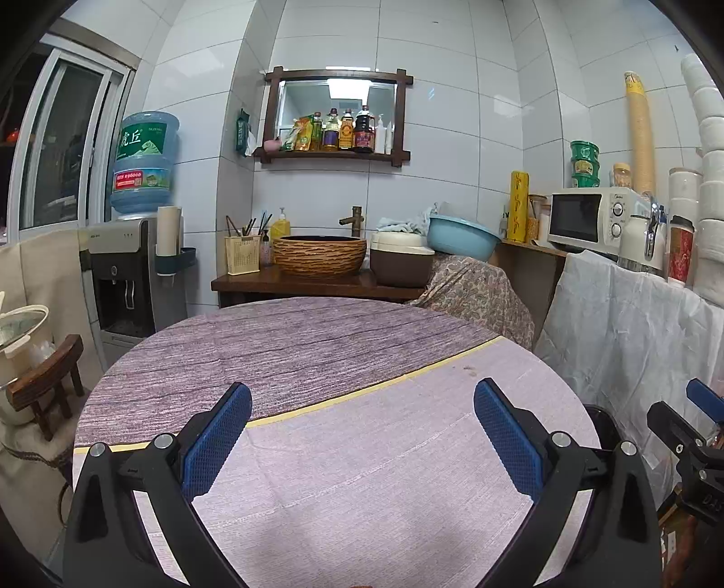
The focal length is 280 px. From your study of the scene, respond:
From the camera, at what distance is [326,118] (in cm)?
114.9

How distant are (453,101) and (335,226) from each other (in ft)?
3.19

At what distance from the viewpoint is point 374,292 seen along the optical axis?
95.7cm

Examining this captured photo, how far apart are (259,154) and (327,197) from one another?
0.42 meters

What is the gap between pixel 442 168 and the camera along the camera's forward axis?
1283 millimetres

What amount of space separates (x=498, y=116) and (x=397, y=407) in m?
1.63

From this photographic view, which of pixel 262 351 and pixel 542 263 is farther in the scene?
pixel 542 263

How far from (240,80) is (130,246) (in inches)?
32.31

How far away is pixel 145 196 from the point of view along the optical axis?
701 millimetres

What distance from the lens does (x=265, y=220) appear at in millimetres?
1307

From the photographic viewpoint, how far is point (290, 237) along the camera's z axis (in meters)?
1.19

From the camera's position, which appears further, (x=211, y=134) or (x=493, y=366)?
(x=211, y=134)

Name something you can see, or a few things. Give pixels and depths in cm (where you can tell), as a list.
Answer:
- dark wooden counter (289, 282): 96.4 cm
- blue bowl (461, 238): 101.9 cm
- round table (316, 452): 25.2 cm
- woven basin (319, 255): 96.4 cm
- water dispenser (126, 271)

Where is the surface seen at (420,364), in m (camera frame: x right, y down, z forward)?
(0.093, 0.104, 0.447)

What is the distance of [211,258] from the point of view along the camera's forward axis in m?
0.97

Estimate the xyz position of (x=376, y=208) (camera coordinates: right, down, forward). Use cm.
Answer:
(6.1, -46.7, 133.4)

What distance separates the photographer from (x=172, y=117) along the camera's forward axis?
26.57 inches

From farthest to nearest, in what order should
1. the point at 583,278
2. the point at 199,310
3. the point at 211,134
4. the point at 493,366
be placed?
the point at 199,310
the point at 211,134
the point at 583,278
the point at 493,366
